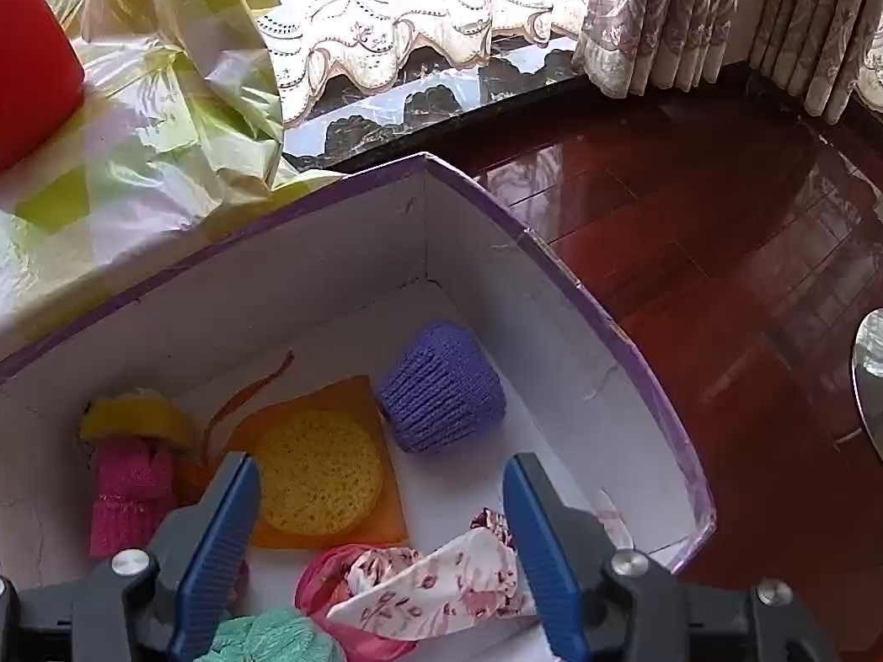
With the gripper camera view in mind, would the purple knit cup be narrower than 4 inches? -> Yes.
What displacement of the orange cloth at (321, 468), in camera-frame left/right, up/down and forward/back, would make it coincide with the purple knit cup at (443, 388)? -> 2.6 inches to the right; 1.9 inches up; 0.9 inches back.
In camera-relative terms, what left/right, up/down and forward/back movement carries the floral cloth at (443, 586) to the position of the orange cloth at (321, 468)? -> 2.5 inches to the left; 1.6 inches up; 2.7 inches forward.
